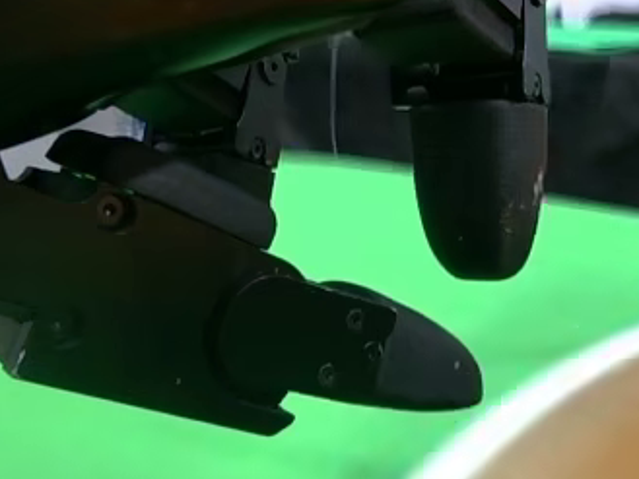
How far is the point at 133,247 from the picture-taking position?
11.0cm

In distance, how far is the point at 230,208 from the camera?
0.415 feet

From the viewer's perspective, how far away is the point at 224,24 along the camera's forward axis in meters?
0.081

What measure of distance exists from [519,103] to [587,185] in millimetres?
676

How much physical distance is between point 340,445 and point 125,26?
186 mm

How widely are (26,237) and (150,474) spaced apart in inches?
5.86

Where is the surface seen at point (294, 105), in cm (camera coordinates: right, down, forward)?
(-3.0, -16.6, 95.7)

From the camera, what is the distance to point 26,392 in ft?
0.915

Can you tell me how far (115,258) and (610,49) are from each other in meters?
0.744

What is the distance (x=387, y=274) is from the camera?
379 mm

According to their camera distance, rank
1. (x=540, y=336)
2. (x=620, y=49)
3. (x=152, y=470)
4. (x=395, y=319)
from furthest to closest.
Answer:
(x=620, y=49)
(x=540, y=336)
(x=152, y=470)
(x=395, y=319)

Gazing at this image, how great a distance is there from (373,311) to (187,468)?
0.110 meters

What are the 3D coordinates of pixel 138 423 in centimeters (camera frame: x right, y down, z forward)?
(-5.7, 5.9, 25.7)

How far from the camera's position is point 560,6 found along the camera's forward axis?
1722mm

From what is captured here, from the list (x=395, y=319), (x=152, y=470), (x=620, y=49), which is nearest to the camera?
(x=395, y=319)

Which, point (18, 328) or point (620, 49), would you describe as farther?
point (620, 49)

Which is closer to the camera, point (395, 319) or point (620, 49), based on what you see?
point (395, 319)

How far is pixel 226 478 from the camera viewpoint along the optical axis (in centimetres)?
22.6

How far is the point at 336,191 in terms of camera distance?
539 millimetres

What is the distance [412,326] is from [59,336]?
7.4 cm

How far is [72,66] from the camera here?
2.90 inches

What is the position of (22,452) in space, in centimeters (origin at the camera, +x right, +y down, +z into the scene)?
(-8.7, 6.3, 24.5)

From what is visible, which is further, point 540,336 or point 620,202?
point 620,202
